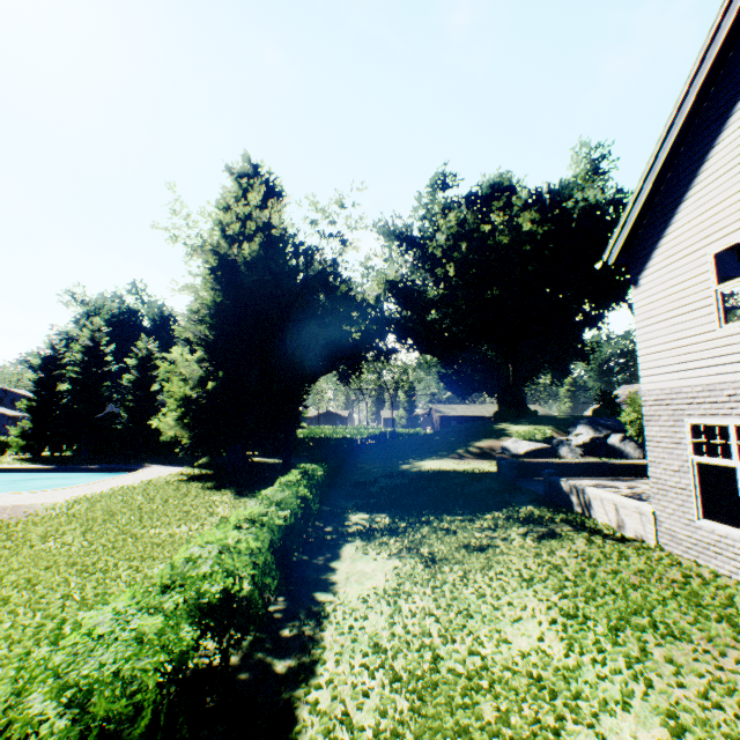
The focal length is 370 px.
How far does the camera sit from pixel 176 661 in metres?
3.63

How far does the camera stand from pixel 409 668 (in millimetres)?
5152

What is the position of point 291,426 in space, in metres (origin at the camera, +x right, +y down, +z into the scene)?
(-6.11, 4.39, 28.97)

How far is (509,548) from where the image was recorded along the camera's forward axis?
9.12 m

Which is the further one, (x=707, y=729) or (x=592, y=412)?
(x=592, y=412)

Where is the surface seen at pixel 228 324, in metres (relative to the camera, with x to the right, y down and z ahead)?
(-10.24, -3.30, 26.75)

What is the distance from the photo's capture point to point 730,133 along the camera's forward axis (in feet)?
22.0

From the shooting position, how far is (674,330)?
7.91m

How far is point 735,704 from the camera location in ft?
12.8

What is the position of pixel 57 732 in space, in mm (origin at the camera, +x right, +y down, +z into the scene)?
(-2262, 2621, 2676)

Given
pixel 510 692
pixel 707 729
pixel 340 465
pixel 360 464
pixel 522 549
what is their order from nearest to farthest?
pixel 707 729, pixel 510 692, pixel 522 549, pixel 340 465, pixel 360 464

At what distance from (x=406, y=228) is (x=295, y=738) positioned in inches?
1920

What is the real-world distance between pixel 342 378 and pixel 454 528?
50.5 m

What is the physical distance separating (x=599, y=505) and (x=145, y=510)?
16694mm

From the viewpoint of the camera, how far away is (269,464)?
3112 centimetres

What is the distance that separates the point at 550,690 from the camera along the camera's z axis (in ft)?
14.4

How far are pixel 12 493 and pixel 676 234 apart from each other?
28604mm

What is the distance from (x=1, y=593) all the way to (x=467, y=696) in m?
9.87

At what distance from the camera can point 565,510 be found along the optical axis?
11.1 metres

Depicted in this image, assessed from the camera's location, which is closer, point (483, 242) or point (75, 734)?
point (75, 734)

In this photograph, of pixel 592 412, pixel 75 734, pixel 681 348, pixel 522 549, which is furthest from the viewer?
pixel 592 412

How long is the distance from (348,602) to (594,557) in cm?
505

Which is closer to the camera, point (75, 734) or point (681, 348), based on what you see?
point (75, 734)
